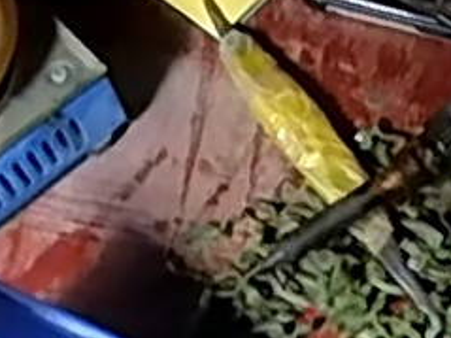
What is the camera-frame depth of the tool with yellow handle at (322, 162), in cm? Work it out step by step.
Opposite edges: (218, 46), (438, 313)
True size across the line of sight ≈ 12.0 cm
Size in the image = √((438 - 218)² + (313 - 46)²) = 346 px
Focal length ≈ 1130 px
Depth = focal length · true size / size in the image = 1130 · 12.0 / 346 = 39.2 cm
